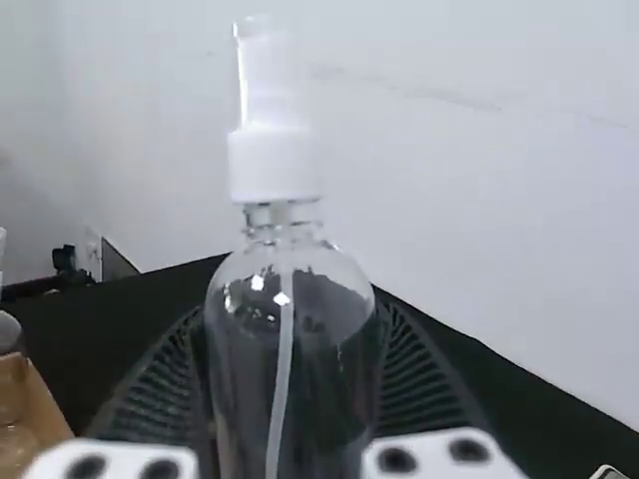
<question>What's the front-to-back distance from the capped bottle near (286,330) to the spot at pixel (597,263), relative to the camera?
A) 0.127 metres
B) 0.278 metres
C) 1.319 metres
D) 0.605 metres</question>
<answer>B) 0.278 metres</answer>
